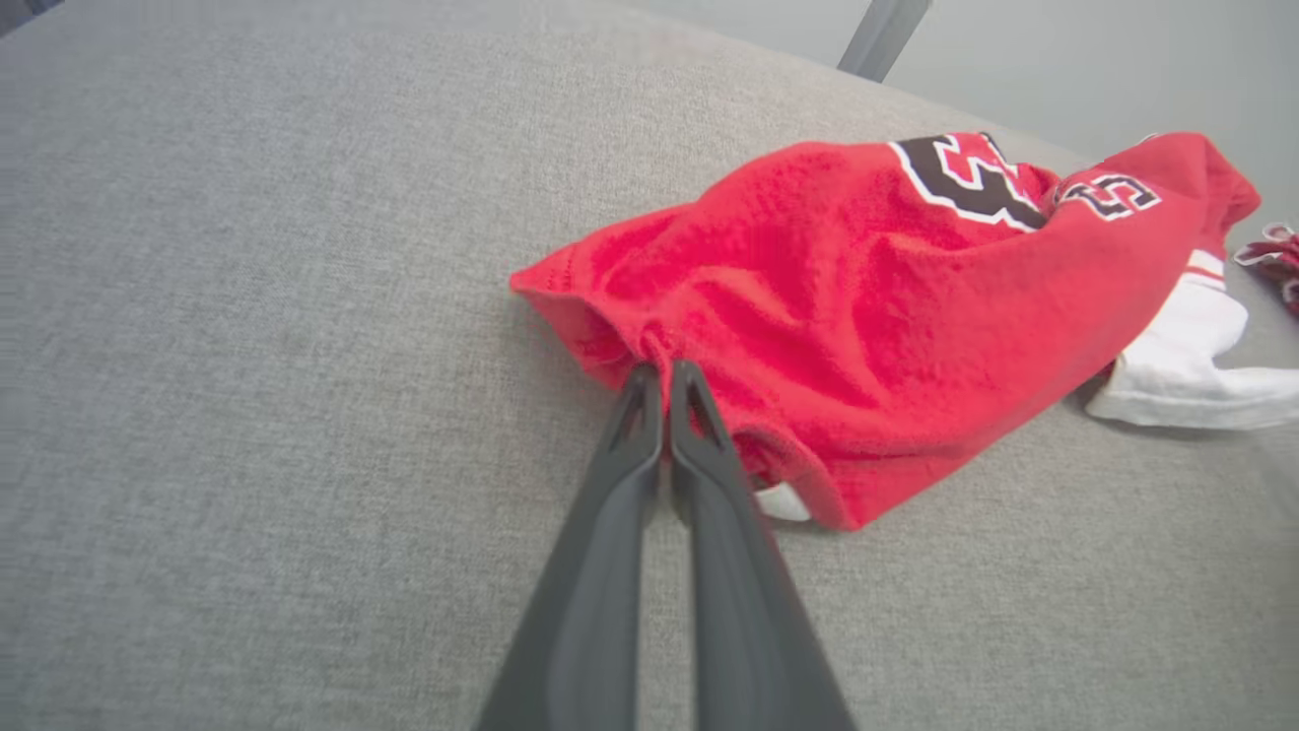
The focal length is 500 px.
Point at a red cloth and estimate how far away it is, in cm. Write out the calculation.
Position in the image: (899, 285)
Edge pixels: (833, 144), (990, 442)
Size in the image = √((990 − 833)² + (442 − 144)²) = 337 px
Actual size ≈ 11.4 cm
Depth = focal length × actual size ÷ size in the image = 500 × 11.4 ÷ 337 = 16.9 cm
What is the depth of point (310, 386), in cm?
14.1
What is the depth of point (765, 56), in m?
0.350
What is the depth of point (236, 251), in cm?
15.8
